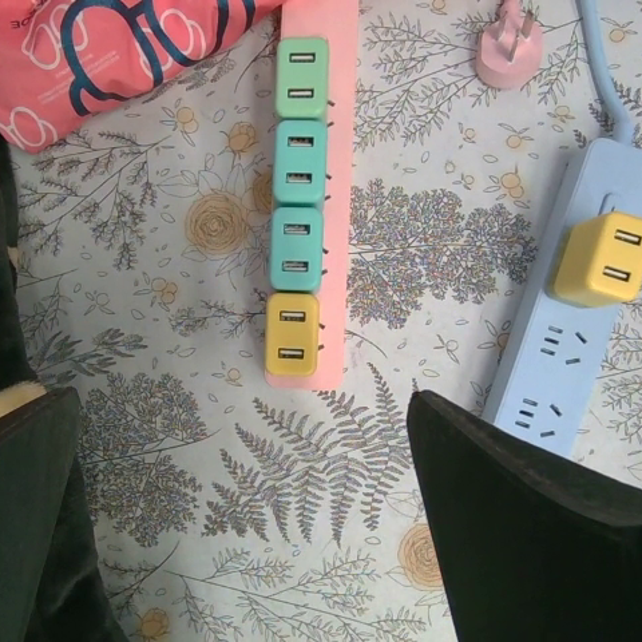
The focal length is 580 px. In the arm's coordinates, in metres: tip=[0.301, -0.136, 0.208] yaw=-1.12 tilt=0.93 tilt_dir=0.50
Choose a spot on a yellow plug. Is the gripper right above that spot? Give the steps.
Yellow plug: pixel (610, 241)
Spot straight below the gripper: (267, 377)
Gap right in the picture ≈ 0.162 m
Gap up in the picture ≈ 0.067 m
Picture right, in the arm's axes = (cos(yaw), sin(yaw)) = (cos(-1.12), sin(-1.12)) = (0.436, -0.900)
Picture up, in the arm's axes = (-sin(yaw), cos(yaw)) = (0.900, 0.436)
Move = gap right * picture right + gap up * picture up = 0.162 * (0.436, -0.900) + 0.067 * (0.900, 0.436) = (0.131, -0.117) m
New position = tip + move = (0.301, -0.136) + (0.131, -0.117) = (0.432, -0.253) m
Length of the move = sqrt(0.131^2 + (-0.117)^2) = 0.176 m
Lined up (within 0.02 m)? 0.176 >= 0.02, so no
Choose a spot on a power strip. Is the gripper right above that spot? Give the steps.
Power strip: pixel (543, 384)
Spot straight below the gripper: (267, 377)
Gap right in the picture ≈ 0.151 m
Gap up in the picture ≈ -0.002 m
Picture right, in the arm's axes = (cos(yaw), sin(yaw)) = (cos(-1.12), sin(-1.12)) = (0.436, -0.900)
Picture up, in the arm's axes = (-sin(yaw), cos(yaw)) = (0.900, 0.436)
Move = gap right * picture right + gap up * picture up = 0.151 * (0.436, -0.900) + (-0.002) * (0.900, 0.436) = (0.064, -0.137) m
New position = tip + move = (0.301, -0.136) + (0.064, -0.137) = (0.365, -0.273) m
Length of the move = sqrt(0.064^2 + (-0.137)^2) = 0.151 m
Lined up (within 0.02 m)? 0.151 >= 0.02, so no
